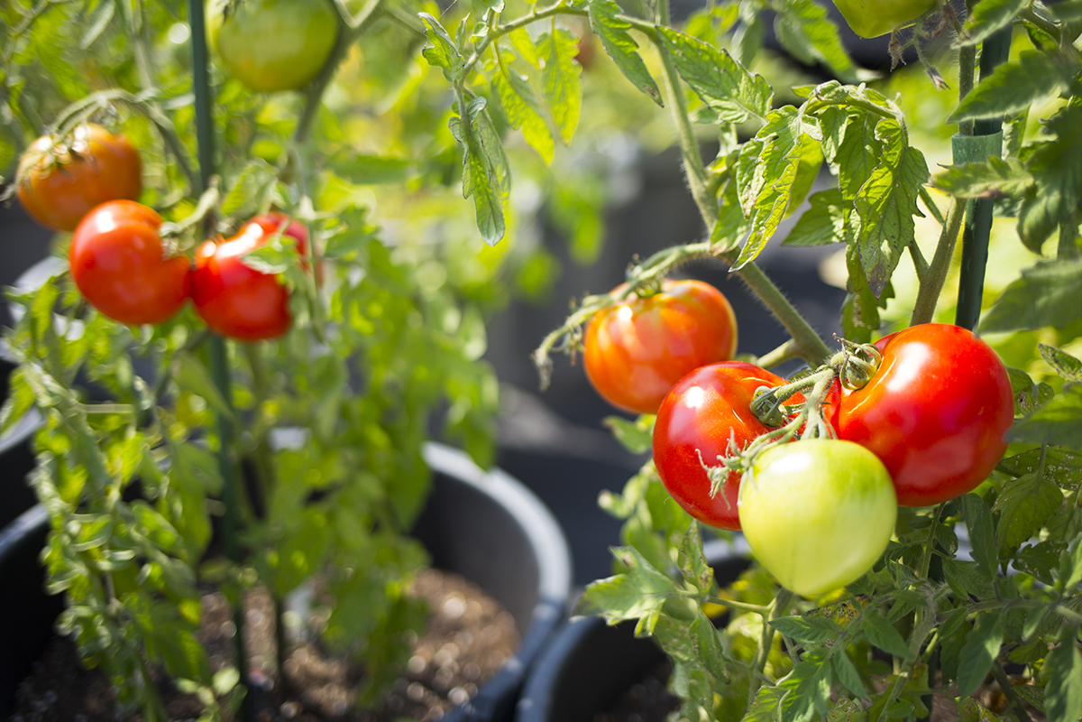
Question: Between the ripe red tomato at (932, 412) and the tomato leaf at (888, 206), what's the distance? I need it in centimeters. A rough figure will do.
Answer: About 8 centimeters

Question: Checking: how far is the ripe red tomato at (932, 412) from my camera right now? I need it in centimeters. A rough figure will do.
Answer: About 35 centimeters

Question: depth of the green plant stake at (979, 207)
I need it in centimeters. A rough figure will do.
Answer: About 40 centimeters

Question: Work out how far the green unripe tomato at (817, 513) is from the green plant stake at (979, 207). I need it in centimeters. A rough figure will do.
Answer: About 17 centimeters

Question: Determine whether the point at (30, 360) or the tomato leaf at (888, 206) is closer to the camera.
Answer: The tomato leaf at (888, 206)

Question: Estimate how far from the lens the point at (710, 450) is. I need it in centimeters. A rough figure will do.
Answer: About 38 centimeters

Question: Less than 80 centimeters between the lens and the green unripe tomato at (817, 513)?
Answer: Yep

